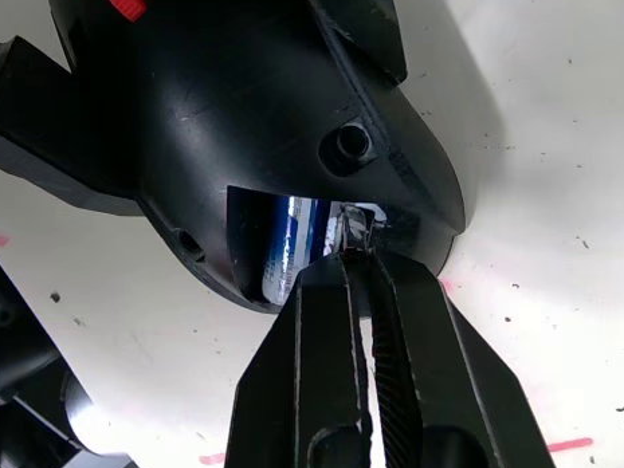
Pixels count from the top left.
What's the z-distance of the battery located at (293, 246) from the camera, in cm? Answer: 11.1 centimeters
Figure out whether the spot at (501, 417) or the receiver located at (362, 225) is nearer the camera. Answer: the spot at (501, 417)
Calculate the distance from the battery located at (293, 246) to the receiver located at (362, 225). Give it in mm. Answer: 16 millimeters
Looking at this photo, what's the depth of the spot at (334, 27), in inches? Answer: 3.4 inches
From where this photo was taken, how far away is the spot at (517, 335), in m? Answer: 0.123 meters
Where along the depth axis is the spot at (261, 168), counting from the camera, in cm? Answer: 9.2 centimeters
